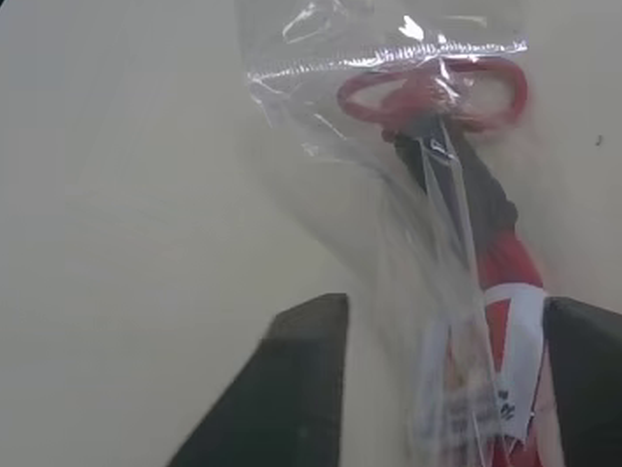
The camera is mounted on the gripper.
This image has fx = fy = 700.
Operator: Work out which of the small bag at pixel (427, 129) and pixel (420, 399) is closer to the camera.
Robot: pixel (420, 399)
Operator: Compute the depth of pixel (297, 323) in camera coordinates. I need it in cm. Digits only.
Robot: 8.6
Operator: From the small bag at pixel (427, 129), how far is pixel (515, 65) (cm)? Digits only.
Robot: 2.2
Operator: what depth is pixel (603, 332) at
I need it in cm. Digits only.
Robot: 7.6
